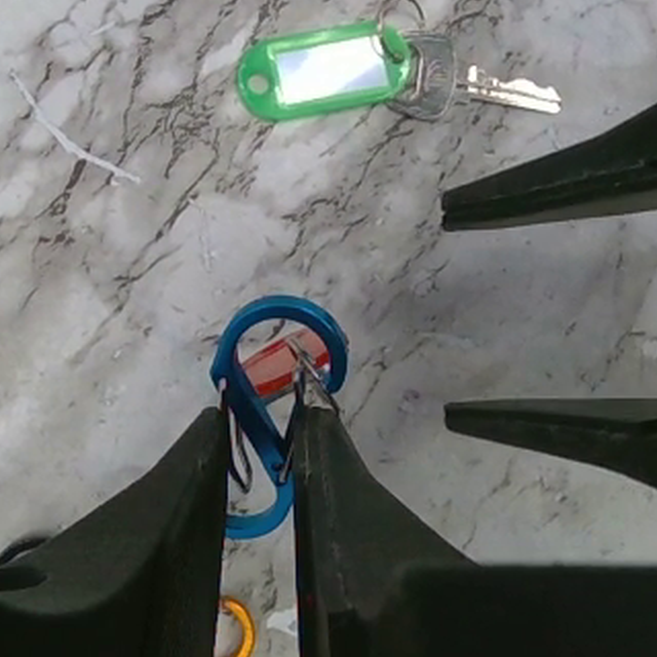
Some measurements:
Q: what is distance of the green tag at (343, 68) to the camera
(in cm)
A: Approx. 22.1 cm.
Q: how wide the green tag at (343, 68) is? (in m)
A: Approx. 0.022 m.
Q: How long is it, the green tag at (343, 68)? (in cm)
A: Approx. 4.9 cm.
